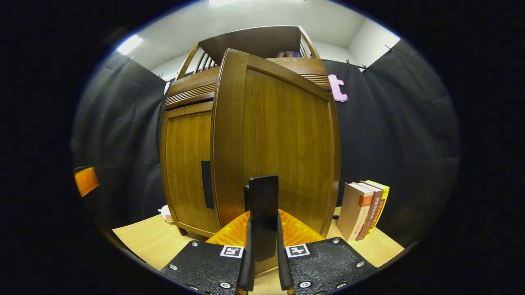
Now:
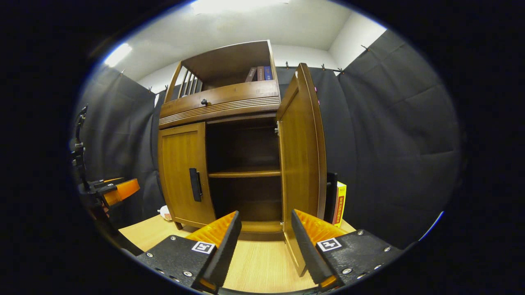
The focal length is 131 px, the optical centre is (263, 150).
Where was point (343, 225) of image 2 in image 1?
[374, 231]
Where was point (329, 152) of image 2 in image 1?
[357, 151]
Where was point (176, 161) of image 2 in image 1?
[183, 151]
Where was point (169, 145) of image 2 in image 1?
[175, 129]
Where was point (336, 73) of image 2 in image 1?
[361, 70]
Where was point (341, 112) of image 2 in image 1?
[369, 109]
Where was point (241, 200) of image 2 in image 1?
hidden
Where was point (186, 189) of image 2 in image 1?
[194, 188]
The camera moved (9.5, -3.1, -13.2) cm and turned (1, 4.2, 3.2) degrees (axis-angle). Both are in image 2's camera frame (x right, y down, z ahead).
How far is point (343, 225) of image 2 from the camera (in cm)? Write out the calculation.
Match in image 1: (374, 231)
Lens distortion: too large to triangulate
Estimated depth ~ 47.7 cm
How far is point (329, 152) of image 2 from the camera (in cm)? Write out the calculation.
Match in image 1: (357, 151)
Lens distortion: too large to triangulate
Estimated depth ~ 94.0 cm
